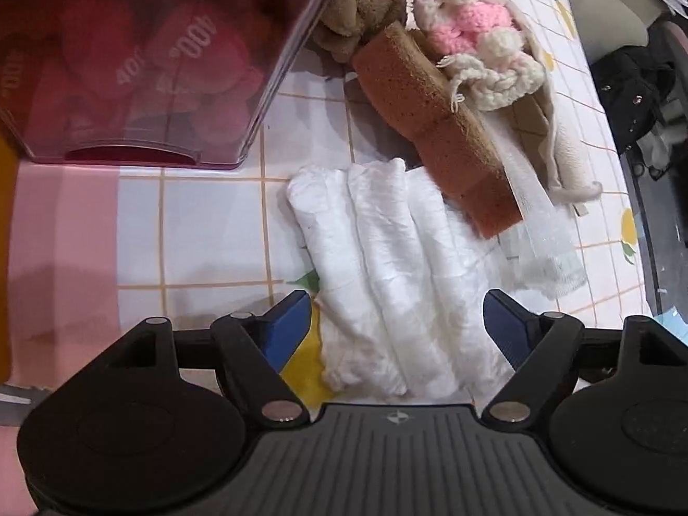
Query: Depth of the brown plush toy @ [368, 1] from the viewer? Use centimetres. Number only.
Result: 17.5
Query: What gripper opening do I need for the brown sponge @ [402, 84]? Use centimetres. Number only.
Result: 3.3
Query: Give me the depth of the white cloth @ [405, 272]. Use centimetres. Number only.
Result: 16.8
